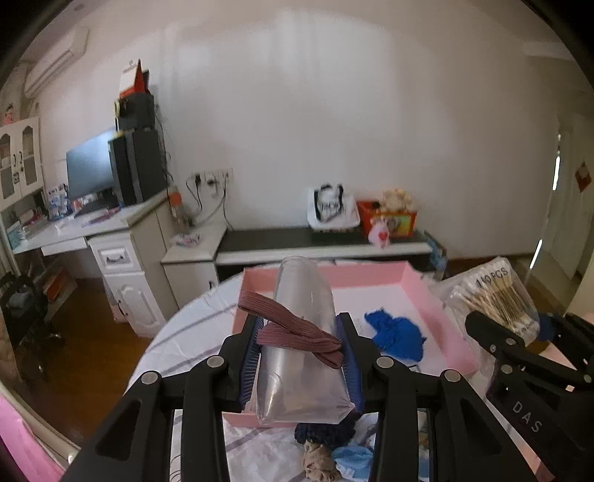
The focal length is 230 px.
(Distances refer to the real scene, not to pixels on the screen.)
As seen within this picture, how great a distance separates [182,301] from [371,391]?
142.0 centimetres

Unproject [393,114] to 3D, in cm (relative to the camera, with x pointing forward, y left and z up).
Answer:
(120.6, -65.8, 93.1)

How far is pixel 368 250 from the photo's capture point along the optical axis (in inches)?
48.73

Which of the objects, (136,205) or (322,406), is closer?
(322,406)

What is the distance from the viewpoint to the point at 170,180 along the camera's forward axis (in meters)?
1.328

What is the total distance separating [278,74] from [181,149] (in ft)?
2.474

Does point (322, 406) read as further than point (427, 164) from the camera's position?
No

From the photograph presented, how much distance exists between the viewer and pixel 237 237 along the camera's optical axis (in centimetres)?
136.6

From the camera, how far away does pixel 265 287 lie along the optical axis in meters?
0.420

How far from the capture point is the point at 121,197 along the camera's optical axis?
107.0cm

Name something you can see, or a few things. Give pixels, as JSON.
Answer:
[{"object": "blue cloth", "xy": [398, 333]}, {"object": "clear plastic pouch", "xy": [303, 388]}]

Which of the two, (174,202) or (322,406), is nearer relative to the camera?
(322,406)

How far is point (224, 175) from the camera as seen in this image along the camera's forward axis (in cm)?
137.1

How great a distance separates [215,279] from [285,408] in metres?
1.205

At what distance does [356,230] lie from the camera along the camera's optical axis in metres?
1.408

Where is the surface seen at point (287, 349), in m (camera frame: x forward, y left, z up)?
(0.090, 0.002, -0.037)

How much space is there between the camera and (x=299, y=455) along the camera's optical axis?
6.82 inches

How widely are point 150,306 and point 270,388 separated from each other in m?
1.369
